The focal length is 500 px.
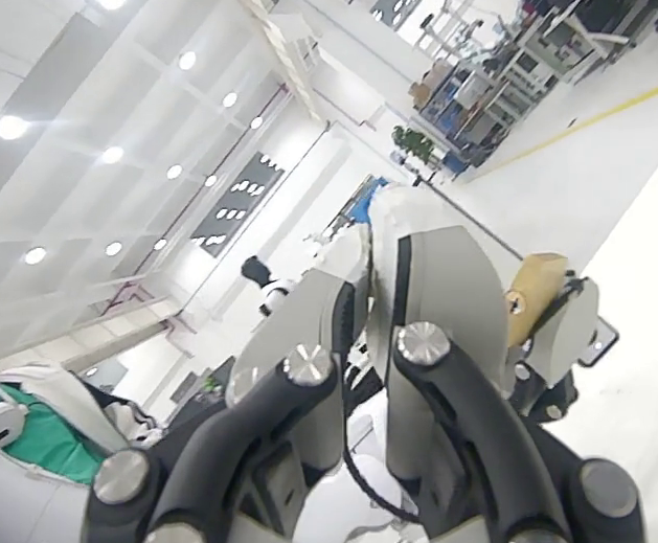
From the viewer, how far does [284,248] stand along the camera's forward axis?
643.1 cm

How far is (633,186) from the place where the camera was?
240.8cm

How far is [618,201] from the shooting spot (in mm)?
2453

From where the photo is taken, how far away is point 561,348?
0.911ft

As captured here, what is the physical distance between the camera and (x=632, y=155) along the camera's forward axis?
269.9 centimetres

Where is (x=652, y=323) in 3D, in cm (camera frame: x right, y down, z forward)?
(31.8, 5.0, 47.8)

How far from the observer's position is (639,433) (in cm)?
40.5

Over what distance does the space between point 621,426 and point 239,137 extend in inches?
251.93

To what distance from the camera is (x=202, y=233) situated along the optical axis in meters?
6.55

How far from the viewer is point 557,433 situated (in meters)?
0.51

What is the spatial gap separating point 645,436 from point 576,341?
0.18 metres

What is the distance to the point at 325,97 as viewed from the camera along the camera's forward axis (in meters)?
6.21

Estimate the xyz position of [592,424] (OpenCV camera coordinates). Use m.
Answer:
(0.247, 0.141, 0.466)

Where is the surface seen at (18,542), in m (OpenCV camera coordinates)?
(-0.324, 0.284, 0.533)
